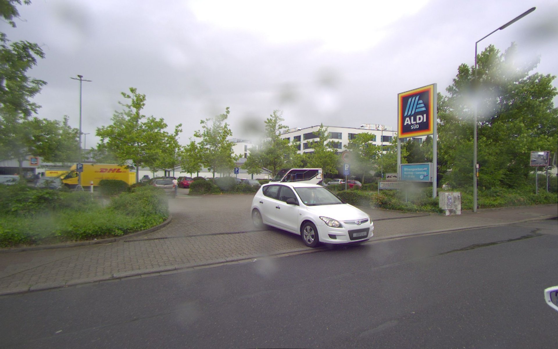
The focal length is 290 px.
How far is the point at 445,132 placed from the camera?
22.1m

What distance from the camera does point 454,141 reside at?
22.2m

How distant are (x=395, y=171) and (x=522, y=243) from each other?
7.82 metres

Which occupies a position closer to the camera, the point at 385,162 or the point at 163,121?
the point at 163,121

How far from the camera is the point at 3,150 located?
19.5 meters

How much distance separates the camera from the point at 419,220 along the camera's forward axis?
11015mm

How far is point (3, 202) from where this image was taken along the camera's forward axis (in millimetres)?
7173

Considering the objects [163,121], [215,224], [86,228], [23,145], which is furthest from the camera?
[163,121]

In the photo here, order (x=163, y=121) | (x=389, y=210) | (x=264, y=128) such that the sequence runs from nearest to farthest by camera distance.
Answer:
(x=389, y=210), (x=163, y=121), (x=264, y=128)

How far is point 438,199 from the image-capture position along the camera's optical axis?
13.2 meters

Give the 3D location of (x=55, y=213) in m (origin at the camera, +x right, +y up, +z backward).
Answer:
(-5.73, -0.90, -7.26)

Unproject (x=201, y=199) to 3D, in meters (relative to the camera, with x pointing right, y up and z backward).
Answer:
(-4.95, -1.40, -17.81)

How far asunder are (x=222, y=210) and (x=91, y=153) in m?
19.7

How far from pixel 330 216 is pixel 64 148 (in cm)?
2304

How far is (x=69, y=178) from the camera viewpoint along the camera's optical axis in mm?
29785

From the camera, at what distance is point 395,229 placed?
29.6 feet

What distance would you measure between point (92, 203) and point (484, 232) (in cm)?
1202

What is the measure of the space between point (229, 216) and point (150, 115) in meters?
19.1

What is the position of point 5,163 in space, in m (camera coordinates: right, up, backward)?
(-49.40, 2.27, -51.24)

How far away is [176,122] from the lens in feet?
141

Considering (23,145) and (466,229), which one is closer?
(466,229)

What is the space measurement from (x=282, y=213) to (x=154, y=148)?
18.6m

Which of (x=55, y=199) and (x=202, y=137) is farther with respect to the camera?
(x=202, y=137)
